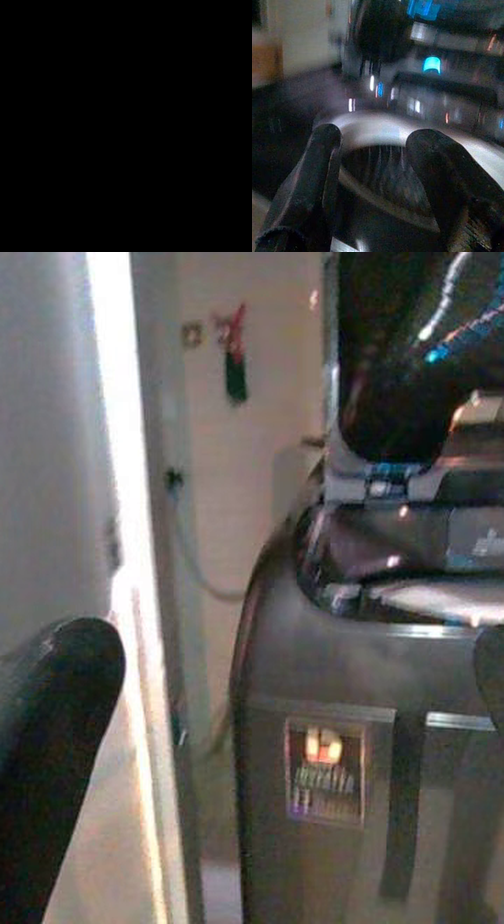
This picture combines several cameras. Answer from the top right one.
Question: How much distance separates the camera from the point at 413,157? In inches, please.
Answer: Seen from the camera, the point at 413,157 lies at a depth of 3.8 in.

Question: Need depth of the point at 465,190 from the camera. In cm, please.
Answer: The point at 465,190 sits 6.3 cm from the camera.

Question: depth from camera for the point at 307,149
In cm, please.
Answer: The point at 307,149 lies at roughly 7.6 cm from the camera.

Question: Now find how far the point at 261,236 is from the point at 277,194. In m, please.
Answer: The straight-line distance between the point at 277,194 and the point at 261,236 is 0.012 m.

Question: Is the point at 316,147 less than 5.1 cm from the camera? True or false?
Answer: False

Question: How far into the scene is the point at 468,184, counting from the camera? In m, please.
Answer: The point at 468,184 is at a depth of 0.064 m.

